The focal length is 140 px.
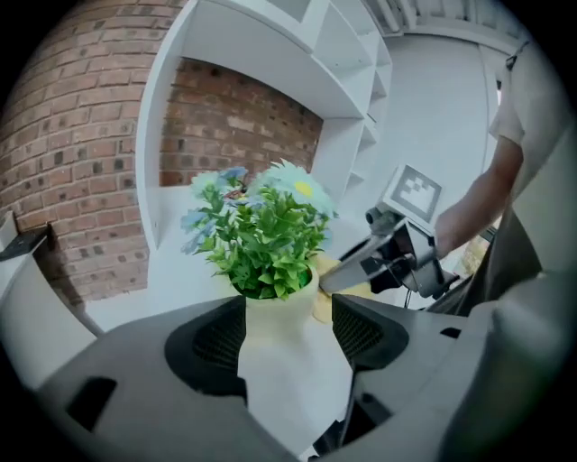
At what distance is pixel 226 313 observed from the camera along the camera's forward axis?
0.061 metres

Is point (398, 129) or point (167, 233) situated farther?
point (398, 129)

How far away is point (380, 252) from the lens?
0.432 feet

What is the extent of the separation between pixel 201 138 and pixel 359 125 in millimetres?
669

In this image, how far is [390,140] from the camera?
605 mm

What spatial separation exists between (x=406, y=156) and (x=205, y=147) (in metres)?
0.990

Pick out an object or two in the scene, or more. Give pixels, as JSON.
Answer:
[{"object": "pale cream flower pot", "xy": [274, 317]}]

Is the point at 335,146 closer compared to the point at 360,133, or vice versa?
the point at 360,133

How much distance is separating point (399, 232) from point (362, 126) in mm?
645

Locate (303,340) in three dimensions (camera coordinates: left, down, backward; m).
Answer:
(-0.019, 0.146, -0.151)

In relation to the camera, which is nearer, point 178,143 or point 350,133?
point 178,143

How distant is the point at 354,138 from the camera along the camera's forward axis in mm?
529

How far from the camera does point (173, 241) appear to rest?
0.825 feet

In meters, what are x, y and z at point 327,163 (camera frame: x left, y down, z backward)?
(-0.203, -0.350, -0.658)

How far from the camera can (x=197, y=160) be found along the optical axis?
1.379 ft

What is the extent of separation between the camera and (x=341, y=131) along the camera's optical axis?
56.4cm

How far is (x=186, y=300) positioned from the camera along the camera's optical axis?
0.155 meters

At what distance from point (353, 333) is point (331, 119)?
2.780 ft
